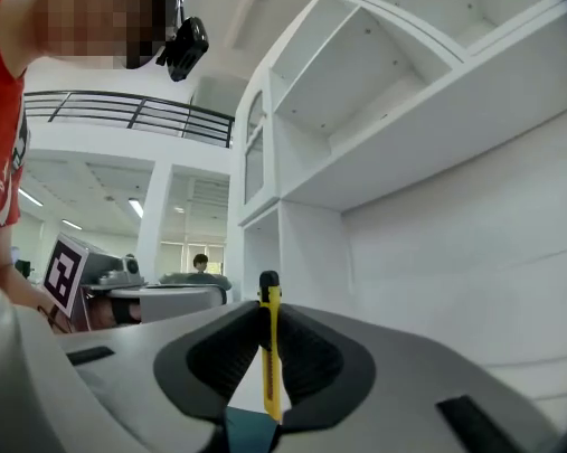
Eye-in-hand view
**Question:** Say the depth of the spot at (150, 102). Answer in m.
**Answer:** 1.746 metres.

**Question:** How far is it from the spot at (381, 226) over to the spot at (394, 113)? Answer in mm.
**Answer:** 302 millimetres.

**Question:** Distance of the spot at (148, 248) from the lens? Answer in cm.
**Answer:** 137.9 centimetres.

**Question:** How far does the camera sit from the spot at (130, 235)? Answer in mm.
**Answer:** 4368 millimetres.

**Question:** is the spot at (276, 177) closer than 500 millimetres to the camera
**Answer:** Yes.

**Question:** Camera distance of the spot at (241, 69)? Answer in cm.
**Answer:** 238.2 centimetres.

